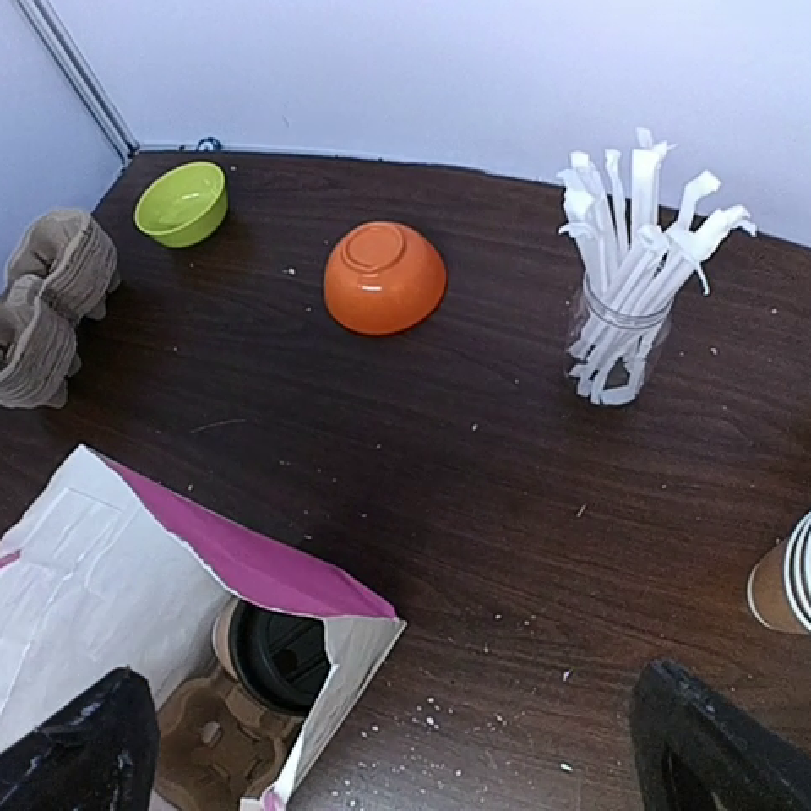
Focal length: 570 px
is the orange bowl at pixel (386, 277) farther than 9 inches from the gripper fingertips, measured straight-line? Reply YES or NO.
YES.
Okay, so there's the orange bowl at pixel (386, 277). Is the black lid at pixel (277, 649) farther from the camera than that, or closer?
Closer.
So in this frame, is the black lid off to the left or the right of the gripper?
Left.
